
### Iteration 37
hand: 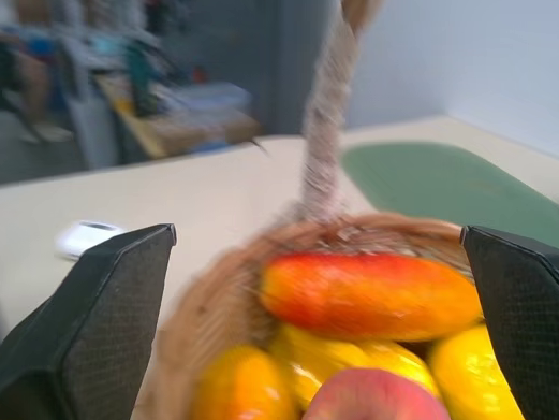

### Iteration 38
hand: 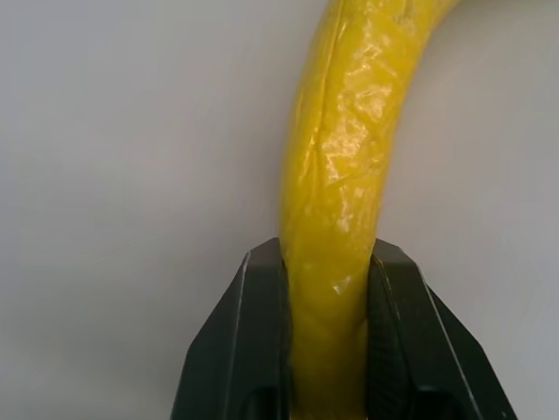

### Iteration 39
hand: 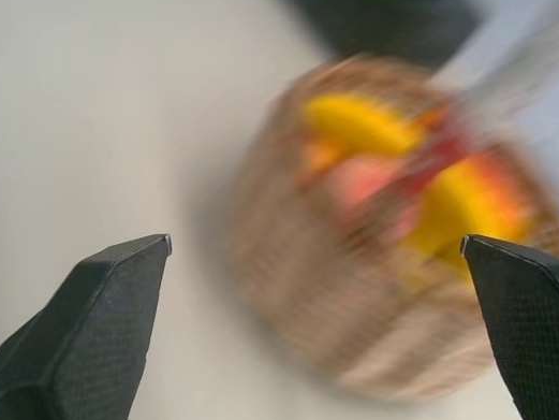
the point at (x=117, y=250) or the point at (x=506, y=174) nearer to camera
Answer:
The closer one is the point at (x=117, y=250).
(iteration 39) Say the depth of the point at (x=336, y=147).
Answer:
Somewhere near 9.5 inches.
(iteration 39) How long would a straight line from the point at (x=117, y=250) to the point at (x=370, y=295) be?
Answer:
Roughly 4.9 inches in a straight line.
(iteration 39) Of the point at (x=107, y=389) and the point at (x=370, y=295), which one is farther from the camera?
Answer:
The point at (x=370, y=295) is more distant.
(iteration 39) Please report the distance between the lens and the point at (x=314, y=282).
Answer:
Around 7.9 inches.
